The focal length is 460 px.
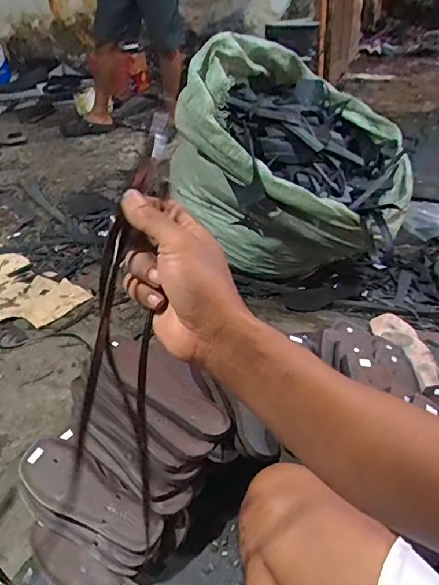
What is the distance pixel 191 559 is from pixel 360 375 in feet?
1.297

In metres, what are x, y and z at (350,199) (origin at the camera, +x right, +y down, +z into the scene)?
(0.298, -0.212, 1.044)

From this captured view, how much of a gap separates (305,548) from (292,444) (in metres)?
0.206

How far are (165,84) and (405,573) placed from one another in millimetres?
2043

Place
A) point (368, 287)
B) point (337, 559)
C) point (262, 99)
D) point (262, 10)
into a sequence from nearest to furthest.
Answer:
1. point (337, 559)
2. point (262, 99)
3. point (368, 287)
4. point (262, 10)

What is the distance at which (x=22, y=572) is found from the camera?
2.195 feet

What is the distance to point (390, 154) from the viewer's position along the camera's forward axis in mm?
1102

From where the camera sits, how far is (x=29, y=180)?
1759 millimetres

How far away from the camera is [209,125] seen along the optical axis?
0.923 m

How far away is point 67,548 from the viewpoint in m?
0.666

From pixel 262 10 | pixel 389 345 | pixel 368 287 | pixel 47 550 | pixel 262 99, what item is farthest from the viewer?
pixel 262 10

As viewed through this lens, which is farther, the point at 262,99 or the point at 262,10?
the point at 262,10

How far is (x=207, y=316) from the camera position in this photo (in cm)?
31.2

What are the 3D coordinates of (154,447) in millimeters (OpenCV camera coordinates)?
(-92, 219, 653)

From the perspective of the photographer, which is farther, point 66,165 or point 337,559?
point 66,165

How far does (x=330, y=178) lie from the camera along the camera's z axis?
3.404 feet

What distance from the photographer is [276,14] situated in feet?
6.810

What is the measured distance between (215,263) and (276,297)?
0.857 metres

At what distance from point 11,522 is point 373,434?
0.650 meters

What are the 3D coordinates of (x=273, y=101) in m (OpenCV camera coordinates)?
(0.128, -0.449, 1.076)

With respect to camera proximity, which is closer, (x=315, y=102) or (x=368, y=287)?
(x=315, y=102)

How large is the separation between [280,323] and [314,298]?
12.7cm

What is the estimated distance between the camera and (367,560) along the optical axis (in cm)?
46.6
